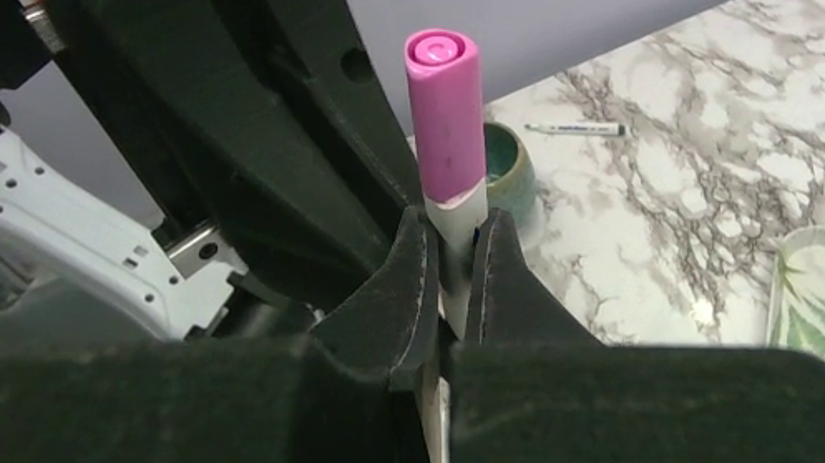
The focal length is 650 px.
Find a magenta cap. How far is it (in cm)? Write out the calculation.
Pixel: (442, 58)
Edges: (414, 117), (482, 112)
Size in the image = √((482 - 414)² + (117 - 112)²) = 68 px
Real size ≈ 1.1 cm
Distance from the camera = focal length × real size / size in the image = 650 × 1.1 / 68 = 10.5 cm
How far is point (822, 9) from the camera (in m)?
0.83
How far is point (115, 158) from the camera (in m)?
0.67
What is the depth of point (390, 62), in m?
0.73
